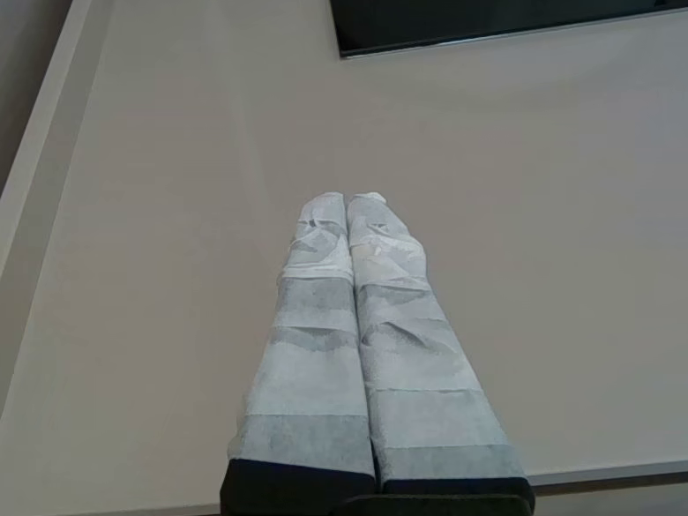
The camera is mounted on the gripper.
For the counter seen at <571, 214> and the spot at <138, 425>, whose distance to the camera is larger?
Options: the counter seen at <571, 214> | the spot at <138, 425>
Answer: the counter seen at <571, 214>
